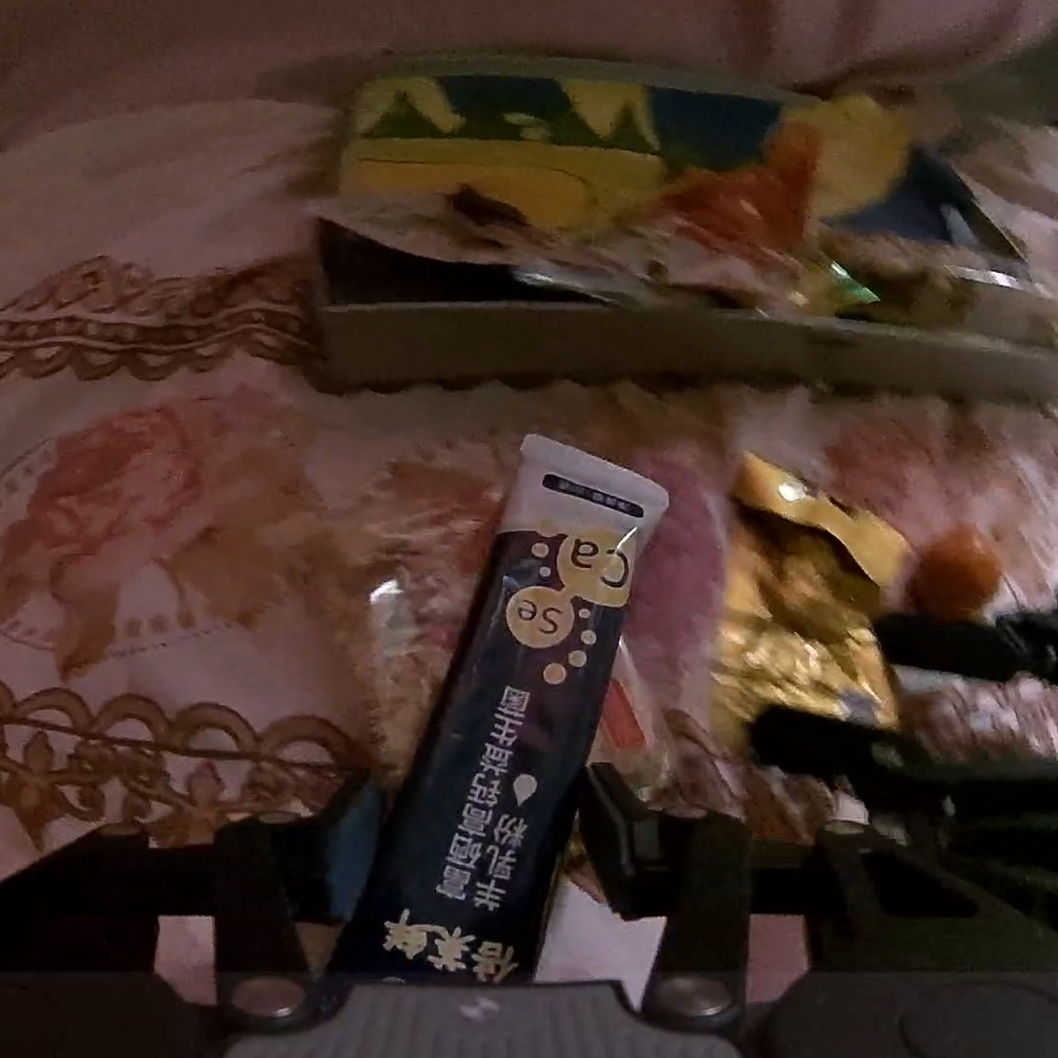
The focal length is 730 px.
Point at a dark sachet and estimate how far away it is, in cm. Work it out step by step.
Location: (532, 704)
Edge pixels: (436, 704), (591, 749)
Apparent span = √((591 − 436)² + (749 − 704)²) = 161 px
Actual span ≈ 3.4 cm
Distance from the camera = focal length × actual span ÷ apparent span = 730 × 3.4 ÷ 161 = 15.4 cm
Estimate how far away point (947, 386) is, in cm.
26.2
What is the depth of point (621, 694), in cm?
18.7
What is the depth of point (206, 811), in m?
0.173
